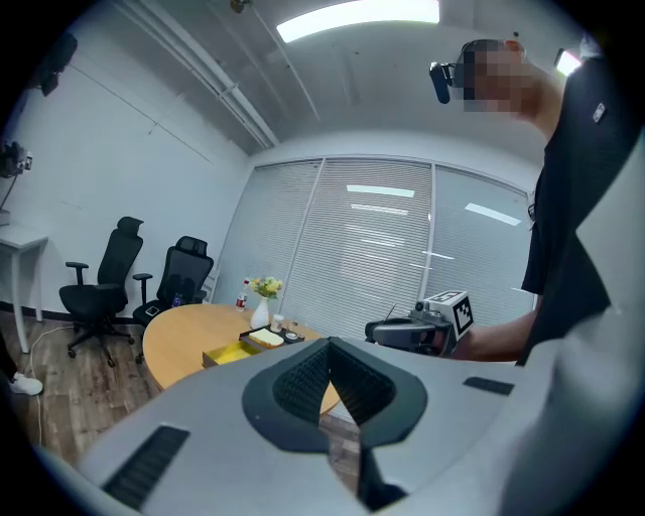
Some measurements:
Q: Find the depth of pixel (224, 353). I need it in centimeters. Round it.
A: 46 centimeters
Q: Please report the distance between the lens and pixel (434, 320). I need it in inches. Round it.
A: 8 inches
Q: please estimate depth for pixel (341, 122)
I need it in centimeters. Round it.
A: 158 centimeters
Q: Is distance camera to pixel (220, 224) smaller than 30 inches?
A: No
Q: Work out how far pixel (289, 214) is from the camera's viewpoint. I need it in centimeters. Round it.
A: 152 centimeters
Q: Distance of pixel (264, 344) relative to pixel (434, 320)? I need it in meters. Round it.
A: 0.60 meters
